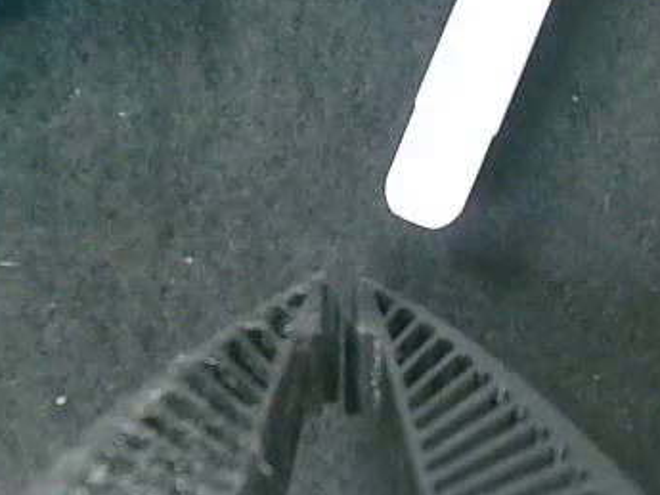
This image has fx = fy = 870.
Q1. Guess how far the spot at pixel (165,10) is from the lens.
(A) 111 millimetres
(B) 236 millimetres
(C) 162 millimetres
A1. (C) 162 millimetres

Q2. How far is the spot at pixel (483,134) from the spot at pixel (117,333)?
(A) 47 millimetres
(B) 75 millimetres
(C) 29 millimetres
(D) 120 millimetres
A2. (B) 75 millimetres

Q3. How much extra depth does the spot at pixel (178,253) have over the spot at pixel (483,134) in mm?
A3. 21 millimetres.

